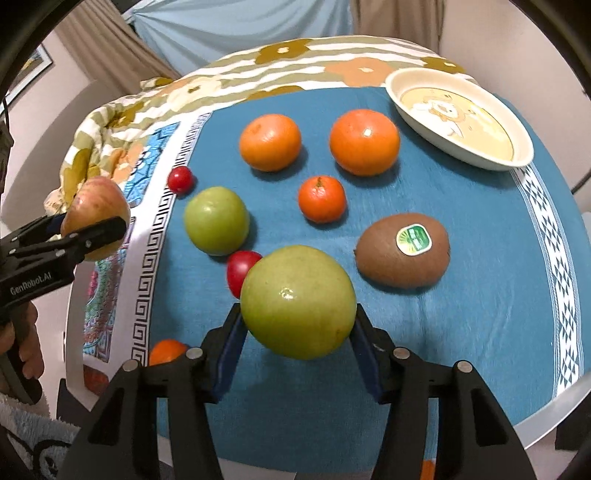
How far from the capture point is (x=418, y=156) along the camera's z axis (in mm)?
186

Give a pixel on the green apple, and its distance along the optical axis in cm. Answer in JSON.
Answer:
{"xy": [297, 301], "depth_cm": 8.5}

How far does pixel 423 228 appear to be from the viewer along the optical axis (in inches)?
4.72

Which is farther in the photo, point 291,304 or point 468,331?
point 468,331

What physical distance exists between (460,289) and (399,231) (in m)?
0.074

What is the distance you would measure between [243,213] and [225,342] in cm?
10.9

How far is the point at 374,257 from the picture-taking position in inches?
5.19

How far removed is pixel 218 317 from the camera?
16.6 cm

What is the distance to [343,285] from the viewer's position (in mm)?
93

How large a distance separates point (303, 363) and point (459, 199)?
19.0 cm

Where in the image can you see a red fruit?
(240, 271)

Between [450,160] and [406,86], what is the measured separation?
13.4cm

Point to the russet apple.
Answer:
(96, 211)

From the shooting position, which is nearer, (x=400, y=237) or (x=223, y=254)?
(x=400, y=237)

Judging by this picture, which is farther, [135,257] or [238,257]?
[135,257]

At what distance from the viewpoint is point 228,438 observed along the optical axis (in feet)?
0.407

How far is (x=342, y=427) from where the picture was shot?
11.7 cm

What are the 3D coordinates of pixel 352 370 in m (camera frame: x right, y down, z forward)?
(0.038, 0.079, 0.133)

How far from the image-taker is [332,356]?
0.457 feet

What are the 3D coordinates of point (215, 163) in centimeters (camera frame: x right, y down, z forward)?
(-9.4, -10.4, 23.6)
